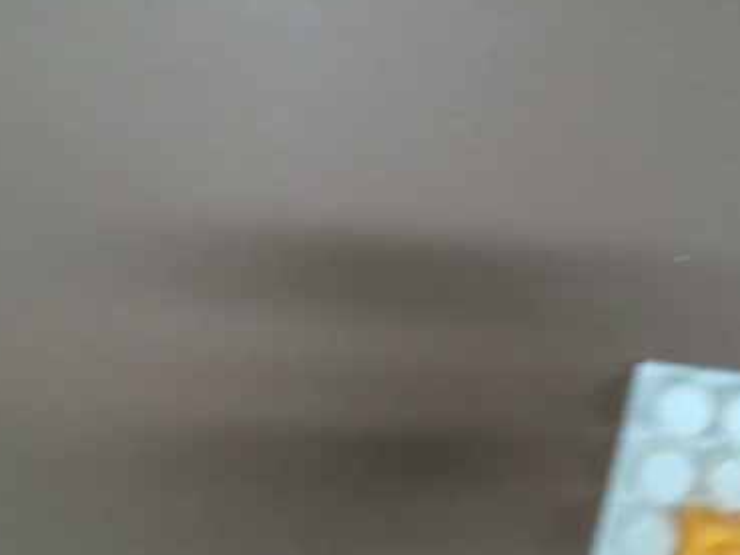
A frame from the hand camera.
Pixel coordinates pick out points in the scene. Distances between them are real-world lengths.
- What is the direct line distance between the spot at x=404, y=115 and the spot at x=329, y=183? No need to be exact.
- roughly 0.04 metres
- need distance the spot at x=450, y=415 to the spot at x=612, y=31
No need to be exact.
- roughly 0.18 metres
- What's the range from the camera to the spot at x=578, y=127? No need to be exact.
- roughly 0.33 metres
